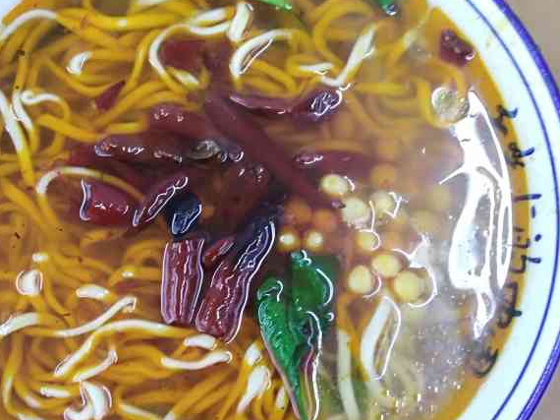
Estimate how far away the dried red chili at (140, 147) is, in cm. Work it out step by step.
Opposite edges: (93, 149), (184, 149)
Real size ≈ 3.1 cm
Size in the image = 184 − 93 = 91 px
Focal length ≈ 690 px
Distance from the camera = focal length × real size ÷ size in the image = 690 × 3.1 ÷ 91 = 23.5 cm
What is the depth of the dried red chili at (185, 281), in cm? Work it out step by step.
Opposite edges: (186, 236), (180, 326)
Real size ≈ 3.0 cm
Size in the image = √((186 − 180)² + (326 − 236)²) = 90 px
Distance from the camera = focal length × real size ÷ size in the image = 690 × 3.0 ÷ 90 = 23.0 cm
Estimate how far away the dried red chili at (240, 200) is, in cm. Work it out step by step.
Opposite edges: (266, 171), (222, 224)
Real size ≈ 2.4 cm
Size in the image = √((266 − 222)² + (224 − 171)²) = 69 px
Distance from the camera = focal length × real size ÷ size in the image = 690 × 2.4 ÷ 69 = 24.0 cm
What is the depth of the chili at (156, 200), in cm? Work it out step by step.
Opposite edges: (131, 224), (185, 173)
Real size ≈ 2.6 cm
Size in the image = √((185 − 131)² + (224 − 173)²) = 74 px
Distance from the camera = focal length × real size ÷ size in the image = 690 × 2.6 ÷ 74 = 24.2 cm
